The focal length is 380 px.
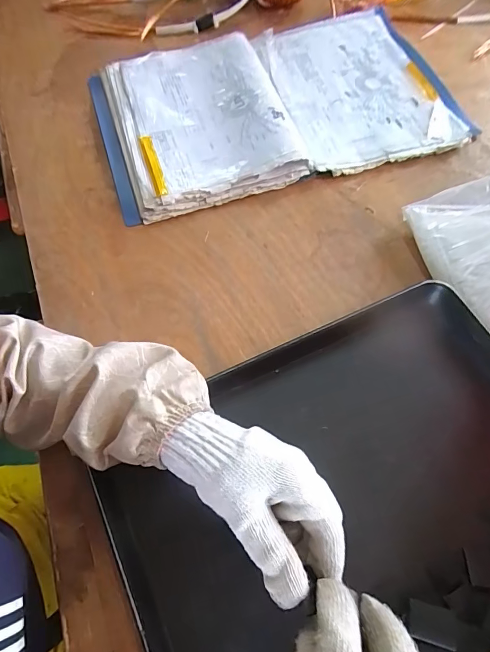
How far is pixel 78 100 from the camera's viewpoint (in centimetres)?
59.3

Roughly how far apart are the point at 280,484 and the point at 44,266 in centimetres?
37.3

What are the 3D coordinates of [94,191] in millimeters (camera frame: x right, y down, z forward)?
(-198, -171, 508)

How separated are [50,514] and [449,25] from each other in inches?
34.83

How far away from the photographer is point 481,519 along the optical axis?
0.319 meters

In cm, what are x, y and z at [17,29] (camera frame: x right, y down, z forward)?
(-41.9, -53.6, 73.6)

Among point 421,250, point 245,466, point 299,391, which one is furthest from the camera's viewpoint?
point 421,250

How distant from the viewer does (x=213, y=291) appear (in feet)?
1.427

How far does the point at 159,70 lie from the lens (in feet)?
1.957

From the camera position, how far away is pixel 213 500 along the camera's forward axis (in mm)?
251

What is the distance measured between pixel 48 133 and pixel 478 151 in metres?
0.588

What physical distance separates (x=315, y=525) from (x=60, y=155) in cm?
55.9

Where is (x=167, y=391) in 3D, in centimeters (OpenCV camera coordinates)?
(-5.8, 5.0, 27.9)

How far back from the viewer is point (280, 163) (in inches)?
19.22

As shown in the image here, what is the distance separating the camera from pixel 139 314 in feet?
1.379

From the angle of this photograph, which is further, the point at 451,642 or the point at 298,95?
the point at 298,95

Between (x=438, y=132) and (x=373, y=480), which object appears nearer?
(x=373, y=480)

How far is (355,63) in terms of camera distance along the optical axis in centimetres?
62.4

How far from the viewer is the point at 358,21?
26.25 inches

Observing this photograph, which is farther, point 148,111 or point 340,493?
point 148,111

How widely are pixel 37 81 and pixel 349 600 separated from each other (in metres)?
0.763

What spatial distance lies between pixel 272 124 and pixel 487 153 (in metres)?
0.280

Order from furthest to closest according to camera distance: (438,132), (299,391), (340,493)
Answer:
(438,132) > (299,391) > (340,493)
